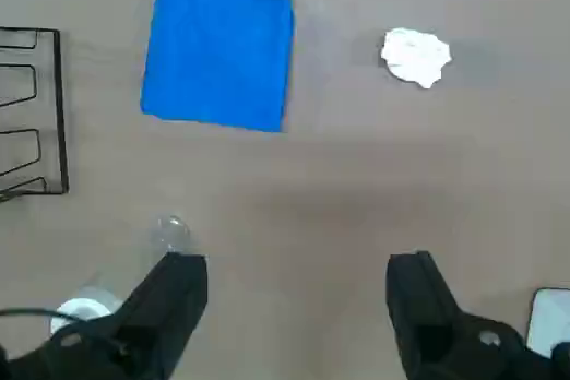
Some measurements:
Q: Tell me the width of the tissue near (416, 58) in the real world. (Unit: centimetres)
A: Something like 8 centimetres.
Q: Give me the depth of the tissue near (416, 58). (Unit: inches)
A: 22 inches from the camera.
